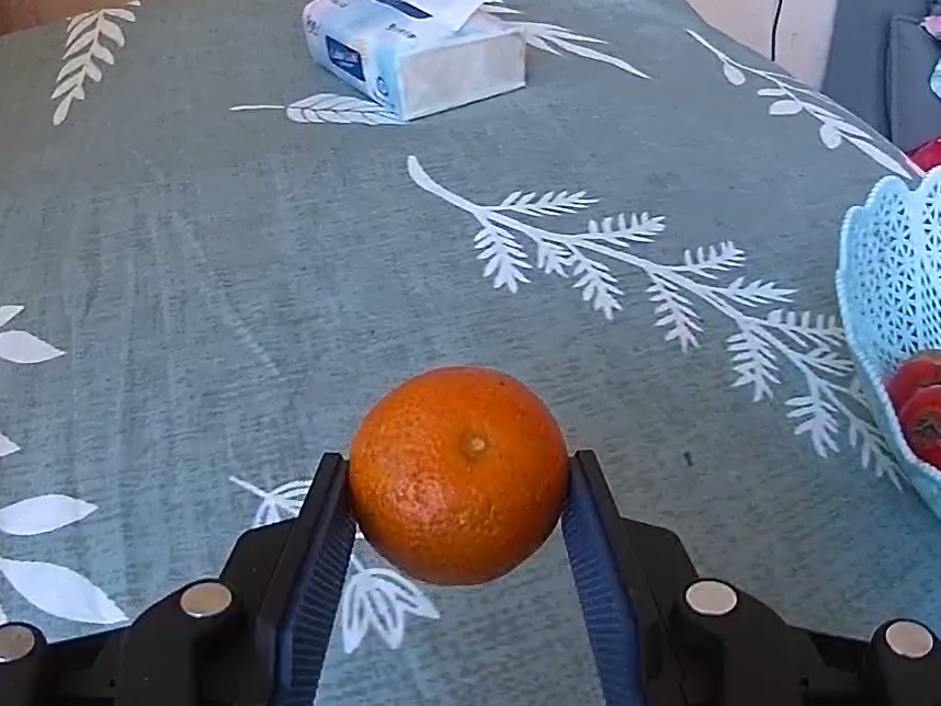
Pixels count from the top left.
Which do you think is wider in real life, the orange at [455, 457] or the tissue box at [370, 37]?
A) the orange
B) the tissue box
B
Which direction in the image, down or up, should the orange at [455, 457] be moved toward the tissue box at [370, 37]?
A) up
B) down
A
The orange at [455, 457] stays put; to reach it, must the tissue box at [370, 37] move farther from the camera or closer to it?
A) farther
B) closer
B
